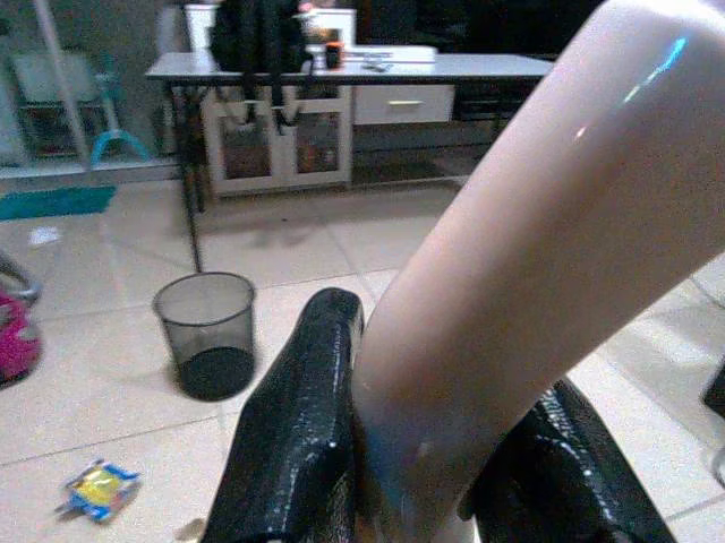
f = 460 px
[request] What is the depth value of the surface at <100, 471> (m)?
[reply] Its depth is about 0.901 metres.
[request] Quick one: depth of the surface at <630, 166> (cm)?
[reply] About 6.1 centimetres.
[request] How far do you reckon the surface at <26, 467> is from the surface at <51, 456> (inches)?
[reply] Approximately 1.7 inches.
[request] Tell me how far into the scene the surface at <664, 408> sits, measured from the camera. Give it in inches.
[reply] Roughly 43.9 inches from the viewpoint.
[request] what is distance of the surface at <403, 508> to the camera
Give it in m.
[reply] It's about 0.065 metres away.
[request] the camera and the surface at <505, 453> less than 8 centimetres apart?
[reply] Yes
